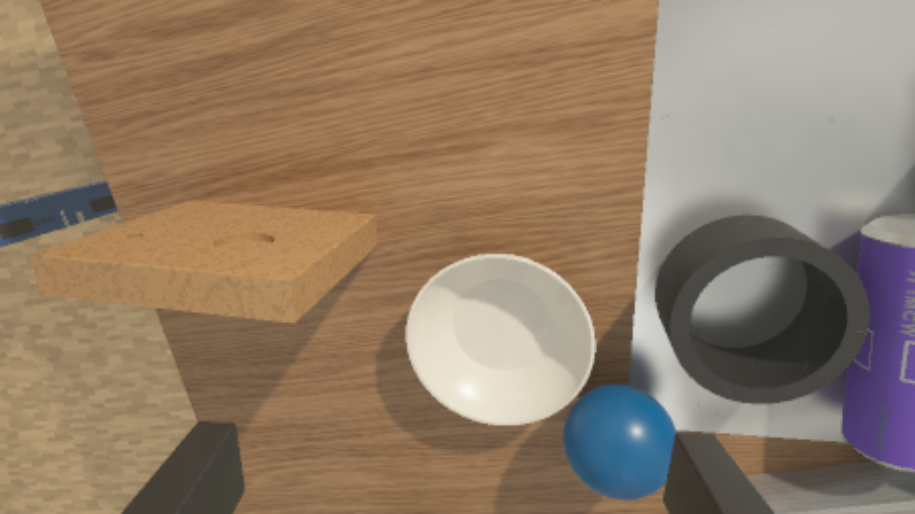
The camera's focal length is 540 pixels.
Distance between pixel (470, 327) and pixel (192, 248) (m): 0.176
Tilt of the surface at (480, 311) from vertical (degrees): 90
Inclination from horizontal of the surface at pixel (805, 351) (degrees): 90
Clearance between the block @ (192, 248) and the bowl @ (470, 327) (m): 0.040
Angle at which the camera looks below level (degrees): 69
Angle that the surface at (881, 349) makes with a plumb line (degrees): 34
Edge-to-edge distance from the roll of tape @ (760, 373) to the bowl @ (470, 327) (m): 0.040
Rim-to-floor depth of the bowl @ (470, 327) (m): 0.027
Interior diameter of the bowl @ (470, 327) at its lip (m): 0.113
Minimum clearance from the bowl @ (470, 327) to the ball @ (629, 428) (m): 0.005
